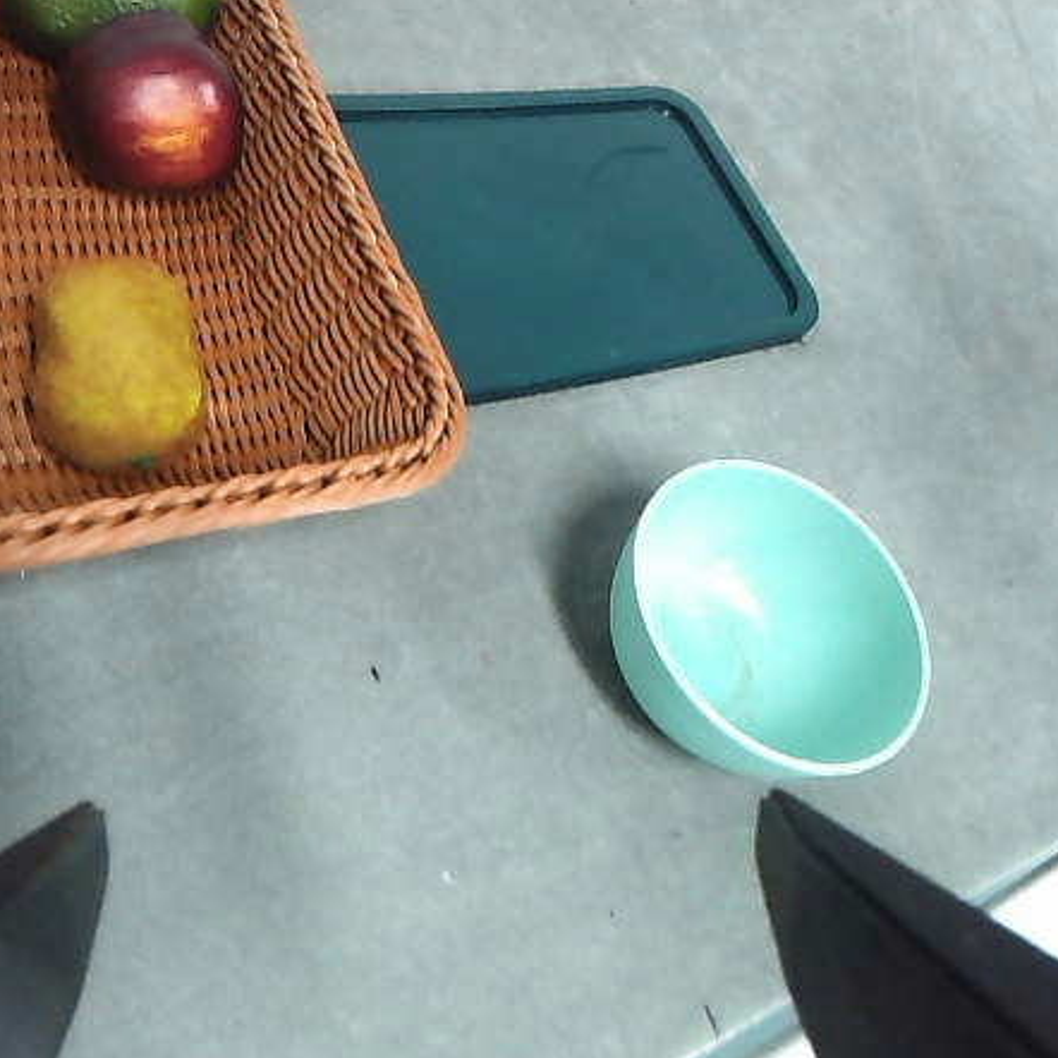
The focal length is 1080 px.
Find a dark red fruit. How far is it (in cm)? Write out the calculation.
Pixel: (151, 104)
Opposite edges: (65, 127), (235, 85)
Apparent span = √((235 − 65)² + (127 − 85)²) = 175 px
Real span ≈ 6.5 cm
Distance = focal length × real span ÷ apparent span = 1080 × 6.5 ÷ 175 = 40.1 cm
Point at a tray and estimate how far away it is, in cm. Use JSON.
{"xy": [575, 230], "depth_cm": 51.8}
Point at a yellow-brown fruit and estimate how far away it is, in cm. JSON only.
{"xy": [113, 365], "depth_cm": 33.1}
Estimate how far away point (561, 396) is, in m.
0.471
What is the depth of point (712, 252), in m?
0.548
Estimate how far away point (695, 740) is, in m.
0.380
